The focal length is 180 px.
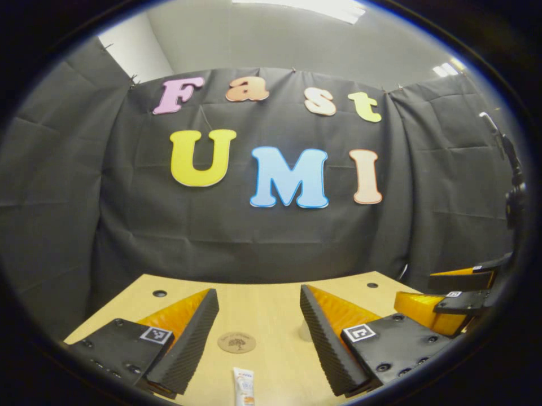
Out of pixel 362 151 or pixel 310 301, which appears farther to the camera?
pixel 362 151

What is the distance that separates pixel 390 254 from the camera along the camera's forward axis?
64.1 cm

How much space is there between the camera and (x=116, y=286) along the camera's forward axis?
0.485 m

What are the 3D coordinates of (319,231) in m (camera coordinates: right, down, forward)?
(0.171, 0.111, 0.607)

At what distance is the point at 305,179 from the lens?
605 millimetres

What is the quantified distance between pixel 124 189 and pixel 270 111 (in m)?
0.656

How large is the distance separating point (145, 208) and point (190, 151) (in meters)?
0.283

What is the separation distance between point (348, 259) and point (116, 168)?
1013 millimetres

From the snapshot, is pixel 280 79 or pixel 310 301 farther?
pixel 280 79

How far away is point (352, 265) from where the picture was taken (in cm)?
61.9

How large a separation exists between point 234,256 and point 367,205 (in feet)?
1.758

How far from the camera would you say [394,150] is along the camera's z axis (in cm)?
64.6

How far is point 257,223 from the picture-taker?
58.4cm

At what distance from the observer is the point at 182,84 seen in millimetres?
574

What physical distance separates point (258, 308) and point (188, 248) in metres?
0.329

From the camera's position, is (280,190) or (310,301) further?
(280,190)

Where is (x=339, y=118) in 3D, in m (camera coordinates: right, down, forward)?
(0.286, -0.395, 0.630)

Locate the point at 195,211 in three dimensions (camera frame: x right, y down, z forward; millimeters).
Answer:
(-252, 32, 562)

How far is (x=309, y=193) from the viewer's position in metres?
0.606

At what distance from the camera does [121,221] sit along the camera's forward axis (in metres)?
0.516

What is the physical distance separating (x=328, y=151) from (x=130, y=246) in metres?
0.852
